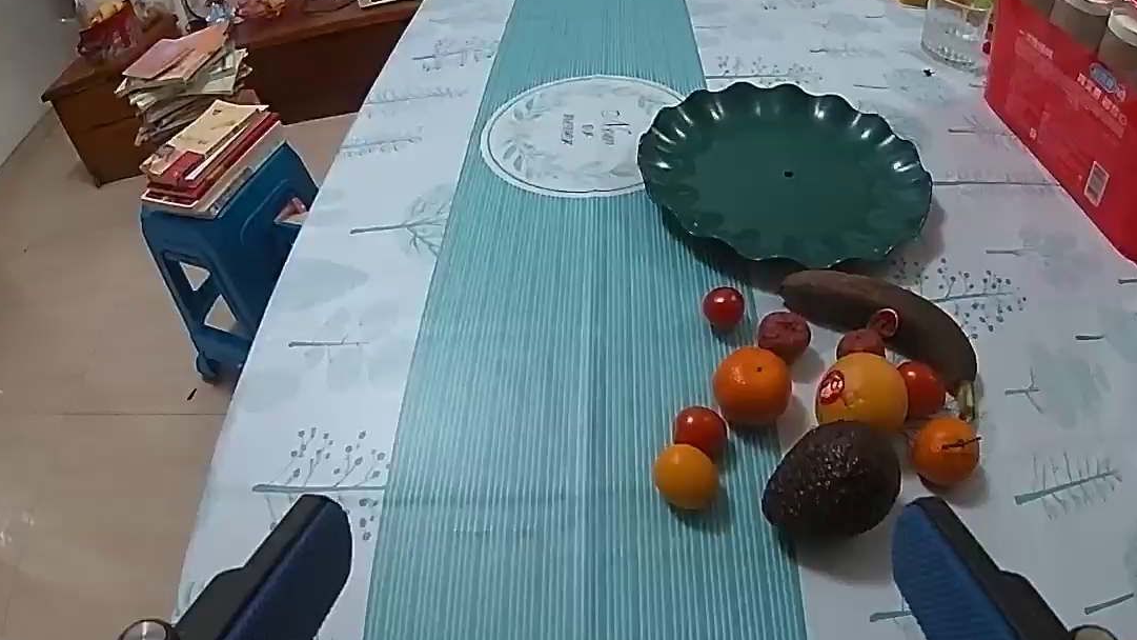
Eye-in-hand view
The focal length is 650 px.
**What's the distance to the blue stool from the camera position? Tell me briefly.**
41.0 inches.

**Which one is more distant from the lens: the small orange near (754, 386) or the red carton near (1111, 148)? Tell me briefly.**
The red carton is more distant.

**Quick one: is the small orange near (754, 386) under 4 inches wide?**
yes

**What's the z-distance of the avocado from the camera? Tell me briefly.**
The avocado sits about 11.5 inches away.

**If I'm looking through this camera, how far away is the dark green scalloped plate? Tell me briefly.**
Somewhere near 20.5 inches.

